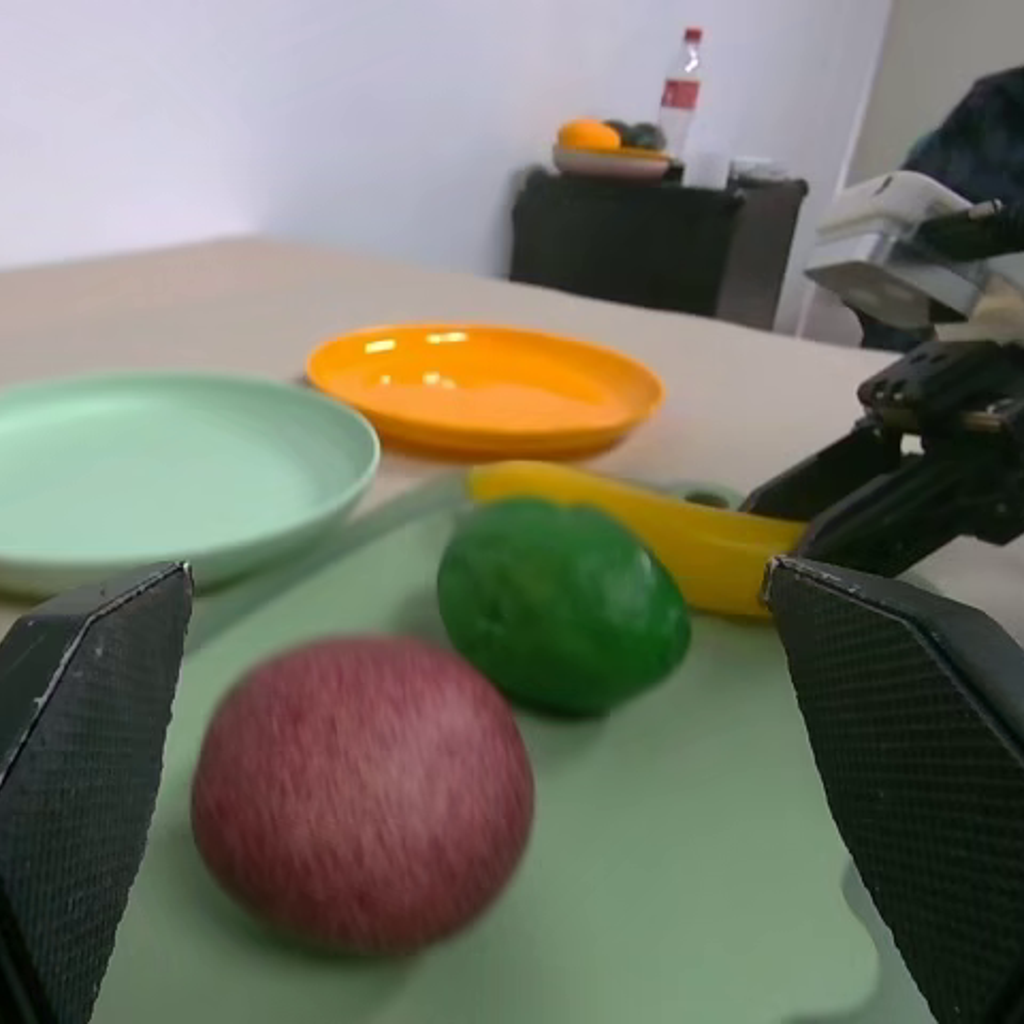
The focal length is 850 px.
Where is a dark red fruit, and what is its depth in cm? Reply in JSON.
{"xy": [365, 779], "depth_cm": 13.7}
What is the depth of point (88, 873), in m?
0.071
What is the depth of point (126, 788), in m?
0.080
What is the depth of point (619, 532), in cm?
21.8
